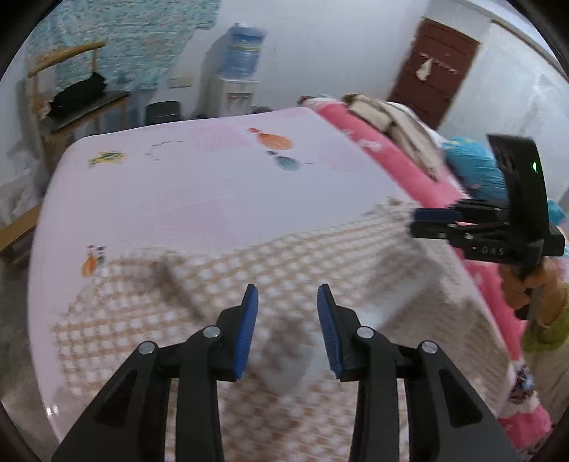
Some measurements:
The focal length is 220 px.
> Distance of pixel 452,239 relative to pixel 139,125 in centimeters? Tell me briefly.
Around 151.2 cm, point to point.
> Which is farther from the spot the photo was taken from, pixel 286,300 or pixel 363,143? Tell me briefly.
Looks like pixel 363,143.
> What's the camera's distance to pixel 253,125 in centimeters? Tell me briefly.
That's 38.3 cm.
